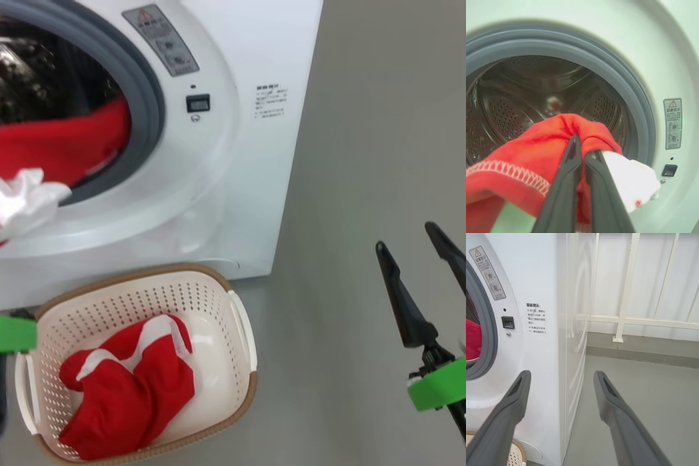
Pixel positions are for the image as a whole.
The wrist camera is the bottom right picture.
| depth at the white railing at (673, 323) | 1149 millimetres |
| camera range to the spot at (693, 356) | 1090 millimetres |
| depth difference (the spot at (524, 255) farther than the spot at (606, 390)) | 120 millimetres |
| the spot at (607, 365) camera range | 1055 millimetres |
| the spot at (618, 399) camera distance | 82 millimetres |
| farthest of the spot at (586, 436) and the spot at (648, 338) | the spot at (648, 338) |
